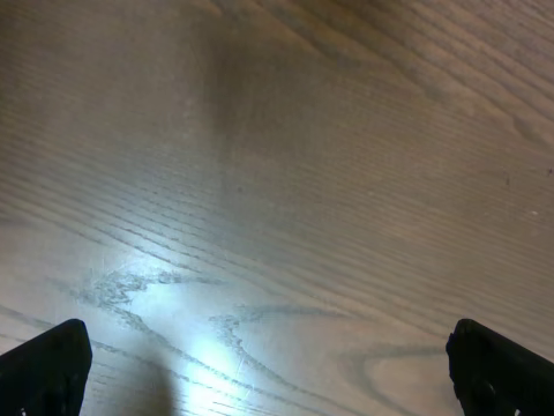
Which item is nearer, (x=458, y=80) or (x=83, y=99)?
(x=83, y=99)

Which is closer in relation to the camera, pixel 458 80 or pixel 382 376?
pixel 458 80

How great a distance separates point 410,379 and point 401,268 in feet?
0.330

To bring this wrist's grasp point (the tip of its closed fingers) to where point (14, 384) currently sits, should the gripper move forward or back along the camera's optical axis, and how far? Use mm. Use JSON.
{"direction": "back", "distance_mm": 29}

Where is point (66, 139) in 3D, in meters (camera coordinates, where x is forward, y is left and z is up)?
(0.254, 0.146, 0.048)

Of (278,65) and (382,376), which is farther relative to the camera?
(382,376)

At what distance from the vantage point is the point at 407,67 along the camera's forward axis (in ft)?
0.930

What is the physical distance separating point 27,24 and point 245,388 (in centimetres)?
30.8

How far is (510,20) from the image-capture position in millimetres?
290

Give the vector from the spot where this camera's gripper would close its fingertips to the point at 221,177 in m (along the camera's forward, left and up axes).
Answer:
(0.179, 0.037, 0.056)

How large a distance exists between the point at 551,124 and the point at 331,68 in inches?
7.42

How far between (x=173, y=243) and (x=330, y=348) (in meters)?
0.153

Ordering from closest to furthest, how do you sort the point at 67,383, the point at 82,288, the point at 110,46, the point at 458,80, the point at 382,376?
the point at 67,383 < the point at 110,46 < the point at 82,288 < the point at 458,80 < the point at 382,376

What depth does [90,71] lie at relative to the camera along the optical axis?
250 mm

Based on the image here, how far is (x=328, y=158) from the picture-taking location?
28.5 cm

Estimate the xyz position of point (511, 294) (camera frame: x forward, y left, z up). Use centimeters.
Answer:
(32.6, -20.2, -7.4)

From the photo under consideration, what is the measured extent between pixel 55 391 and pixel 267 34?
249 mm

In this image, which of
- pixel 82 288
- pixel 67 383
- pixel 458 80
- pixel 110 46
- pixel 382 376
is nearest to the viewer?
pixel 67 383

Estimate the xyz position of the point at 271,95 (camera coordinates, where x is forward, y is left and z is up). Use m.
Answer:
(0.271, 0.004, 0.081)

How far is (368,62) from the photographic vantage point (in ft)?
0.914

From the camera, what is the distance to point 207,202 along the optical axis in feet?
0.904

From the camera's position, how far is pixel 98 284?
272 mm

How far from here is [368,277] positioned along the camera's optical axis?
30.4 centimetres

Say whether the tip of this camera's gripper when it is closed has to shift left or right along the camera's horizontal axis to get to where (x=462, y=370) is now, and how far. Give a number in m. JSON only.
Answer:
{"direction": "right", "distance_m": 0.048}

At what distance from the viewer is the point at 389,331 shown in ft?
1.029

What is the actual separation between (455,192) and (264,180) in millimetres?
154

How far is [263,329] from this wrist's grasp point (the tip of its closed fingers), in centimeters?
21.2
